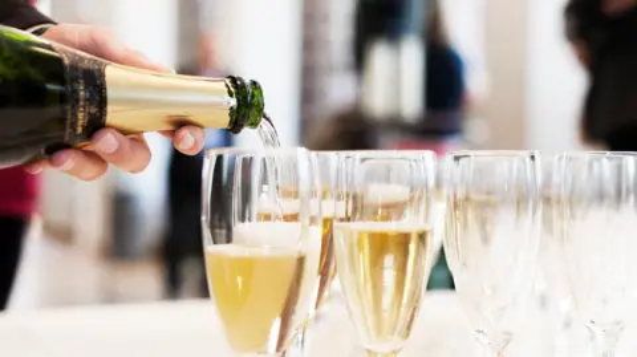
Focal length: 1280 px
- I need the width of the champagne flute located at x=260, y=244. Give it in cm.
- 5.8 centimetres.
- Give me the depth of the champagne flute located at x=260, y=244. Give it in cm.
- 65.2 centimetres.
